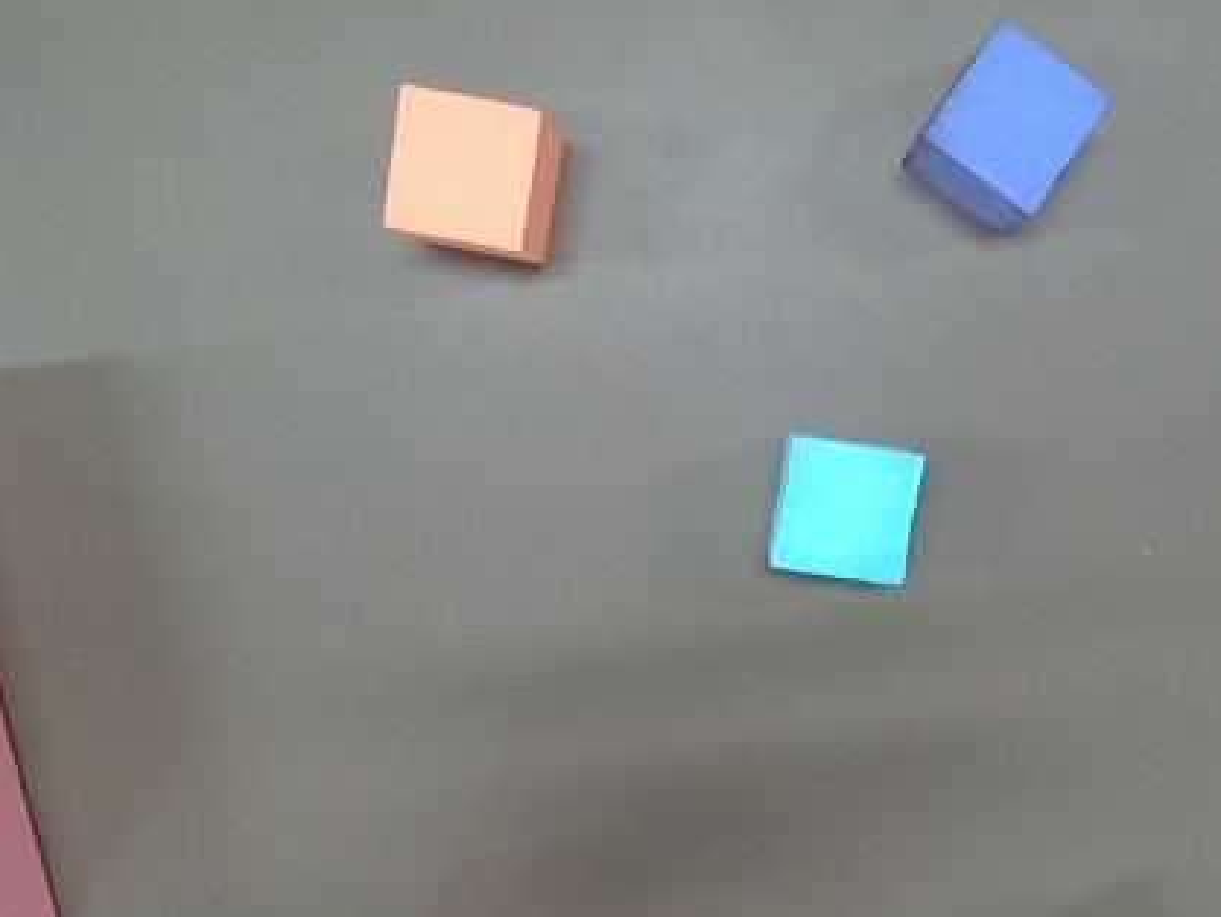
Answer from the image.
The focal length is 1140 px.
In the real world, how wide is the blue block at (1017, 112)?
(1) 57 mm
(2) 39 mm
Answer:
1
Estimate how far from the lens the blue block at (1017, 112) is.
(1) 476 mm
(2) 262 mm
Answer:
1
